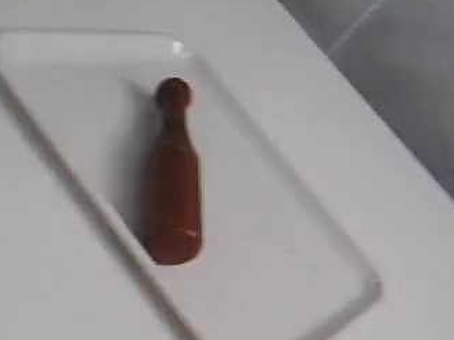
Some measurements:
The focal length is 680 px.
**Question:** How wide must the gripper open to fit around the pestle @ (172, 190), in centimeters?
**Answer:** 3.1

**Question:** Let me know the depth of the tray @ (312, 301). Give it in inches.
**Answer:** 17.0

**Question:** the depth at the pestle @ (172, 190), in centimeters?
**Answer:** 36.6

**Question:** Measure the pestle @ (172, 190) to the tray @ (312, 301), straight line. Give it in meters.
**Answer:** 0.124

